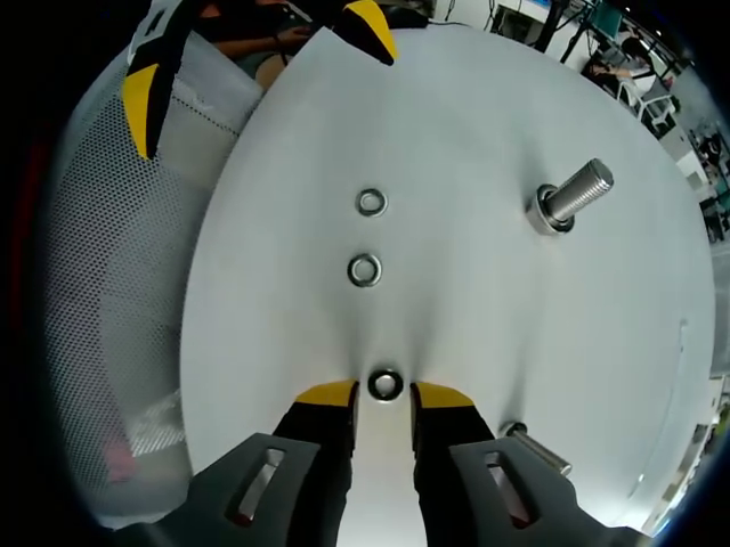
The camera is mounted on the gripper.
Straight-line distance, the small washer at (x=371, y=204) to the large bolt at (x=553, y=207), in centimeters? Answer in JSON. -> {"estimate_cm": 11.5}
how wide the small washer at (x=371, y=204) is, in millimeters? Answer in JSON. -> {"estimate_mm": 19}
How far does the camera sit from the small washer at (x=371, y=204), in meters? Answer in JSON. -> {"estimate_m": 0.140}
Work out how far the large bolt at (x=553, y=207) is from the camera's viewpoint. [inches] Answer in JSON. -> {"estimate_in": 4.5}
